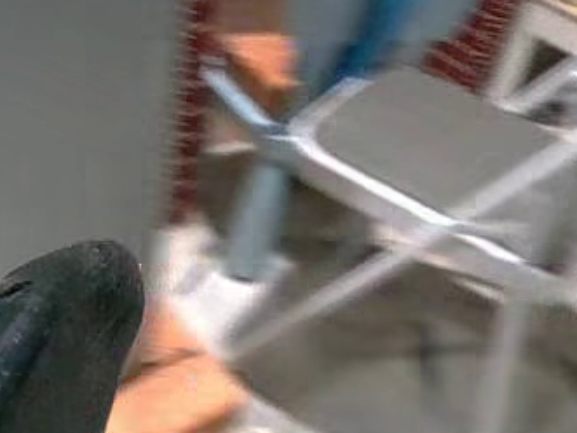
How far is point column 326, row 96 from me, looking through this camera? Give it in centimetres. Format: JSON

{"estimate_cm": 108.5}

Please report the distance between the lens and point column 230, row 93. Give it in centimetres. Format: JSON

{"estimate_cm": 117.6}

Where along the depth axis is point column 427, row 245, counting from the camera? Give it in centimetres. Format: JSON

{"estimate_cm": 81.1}

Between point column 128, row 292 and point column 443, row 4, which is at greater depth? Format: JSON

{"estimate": "point column 443, row 4"}

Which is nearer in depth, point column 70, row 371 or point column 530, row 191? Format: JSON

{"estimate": "point column 70, row 371"}

